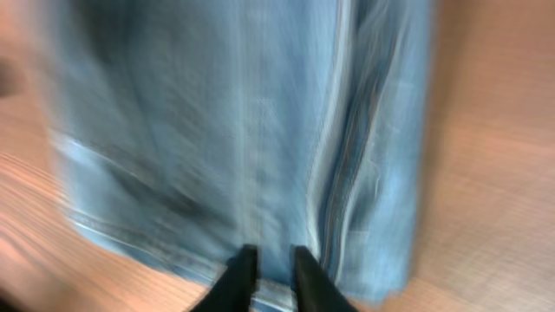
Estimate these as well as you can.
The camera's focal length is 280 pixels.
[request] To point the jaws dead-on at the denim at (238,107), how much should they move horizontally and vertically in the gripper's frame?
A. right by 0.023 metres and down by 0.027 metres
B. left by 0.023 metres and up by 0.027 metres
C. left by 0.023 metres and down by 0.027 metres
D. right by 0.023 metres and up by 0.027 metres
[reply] B. left by 0.023 metres and up by 0.027 metres
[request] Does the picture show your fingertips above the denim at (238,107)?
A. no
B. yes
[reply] A. no
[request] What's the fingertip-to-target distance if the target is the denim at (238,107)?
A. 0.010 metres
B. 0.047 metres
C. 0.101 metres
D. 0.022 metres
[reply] C. 0.101 metres
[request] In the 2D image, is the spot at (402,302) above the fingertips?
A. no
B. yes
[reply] A. no
